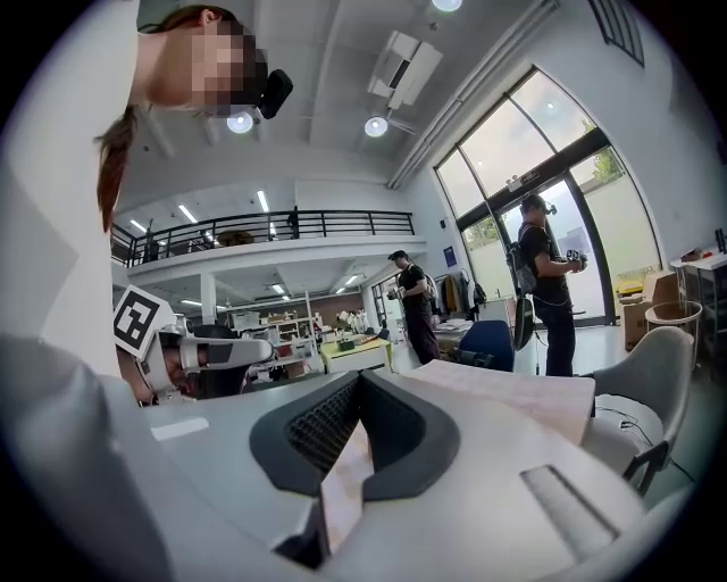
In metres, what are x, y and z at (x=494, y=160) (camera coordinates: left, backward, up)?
(-2.637, -2.456, 2.560)

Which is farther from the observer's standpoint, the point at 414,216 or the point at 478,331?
the point at 414,216

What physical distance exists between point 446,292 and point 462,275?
1.631 feet

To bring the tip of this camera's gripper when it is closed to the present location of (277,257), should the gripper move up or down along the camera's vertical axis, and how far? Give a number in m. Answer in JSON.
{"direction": "up", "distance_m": 0.695}

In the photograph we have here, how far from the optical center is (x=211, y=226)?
3.286 metres

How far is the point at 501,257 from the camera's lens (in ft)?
9.449

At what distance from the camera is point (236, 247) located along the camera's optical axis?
118.19 inches

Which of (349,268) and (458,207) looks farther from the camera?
(349,268)

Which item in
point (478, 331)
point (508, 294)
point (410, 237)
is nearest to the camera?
point (478, 331)

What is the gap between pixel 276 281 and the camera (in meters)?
5.107

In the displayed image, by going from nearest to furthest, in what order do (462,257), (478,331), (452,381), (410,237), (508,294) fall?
(452,381)
(478,331)
(508,294)
(462,257)
(410,237)

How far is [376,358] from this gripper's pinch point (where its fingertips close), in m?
0.975

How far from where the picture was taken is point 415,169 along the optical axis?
4292 mm

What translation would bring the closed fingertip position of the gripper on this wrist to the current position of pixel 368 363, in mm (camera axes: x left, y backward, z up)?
(-39, -873, -396)

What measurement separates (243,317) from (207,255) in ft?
4.985

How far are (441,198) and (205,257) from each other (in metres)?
5.483

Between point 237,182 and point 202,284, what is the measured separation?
277.0 centimetres

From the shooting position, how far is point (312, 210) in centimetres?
385.1

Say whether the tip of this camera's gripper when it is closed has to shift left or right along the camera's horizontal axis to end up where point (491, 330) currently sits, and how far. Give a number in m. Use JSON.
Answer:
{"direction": "right", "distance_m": 0.931}

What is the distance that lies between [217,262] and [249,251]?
0.748m

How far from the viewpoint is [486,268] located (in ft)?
10.600

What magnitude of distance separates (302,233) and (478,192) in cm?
411.3

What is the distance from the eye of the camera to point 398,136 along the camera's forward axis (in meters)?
3.991

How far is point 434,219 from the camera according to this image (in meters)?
4.045

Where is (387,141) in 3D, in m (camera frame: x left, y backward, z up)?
(-0.733, -4.149, 4.355)

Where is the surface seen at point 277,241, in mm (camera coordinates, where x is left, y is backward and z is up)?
(1775, -3288, 973)

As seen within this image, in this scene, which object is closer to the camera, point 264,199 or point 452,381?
point 452,381
